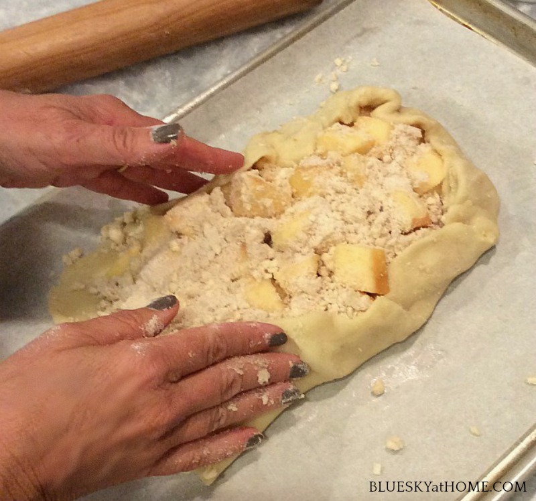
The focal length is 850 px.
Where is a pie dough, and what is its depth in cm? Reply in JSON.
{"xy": [341, 261], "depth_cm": 49.4}
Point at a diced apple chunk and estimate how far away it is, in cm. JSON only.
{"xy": [255, 197], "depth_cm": 51.7}
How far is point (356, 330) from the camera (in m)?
0.493
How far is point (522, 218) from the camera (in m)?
0.542
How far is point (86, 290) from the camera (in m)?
0.535
